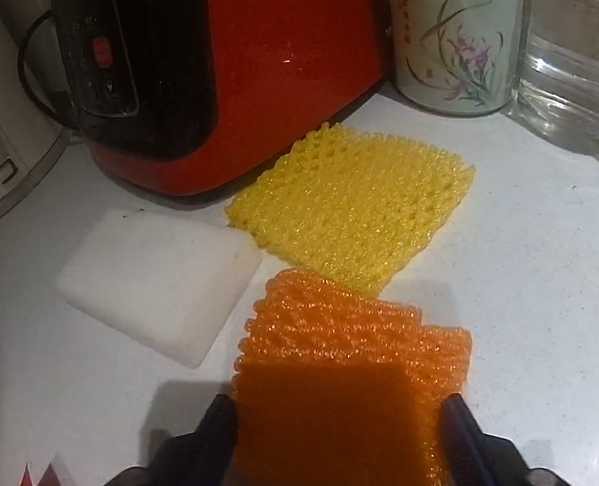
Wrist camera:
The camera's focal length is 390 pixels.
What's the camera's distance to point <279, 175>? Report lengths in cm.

~20.0 cm

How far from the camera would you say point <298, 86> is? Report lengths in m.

~0.205 m

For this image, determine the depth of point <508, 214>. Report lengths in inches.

~6.9 in

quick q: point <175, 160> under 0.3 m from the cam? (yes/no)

yes

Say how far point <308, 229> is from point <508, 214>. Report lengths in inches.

~3.9 in

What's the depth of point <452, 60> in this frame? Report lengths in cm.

~20.3 cm

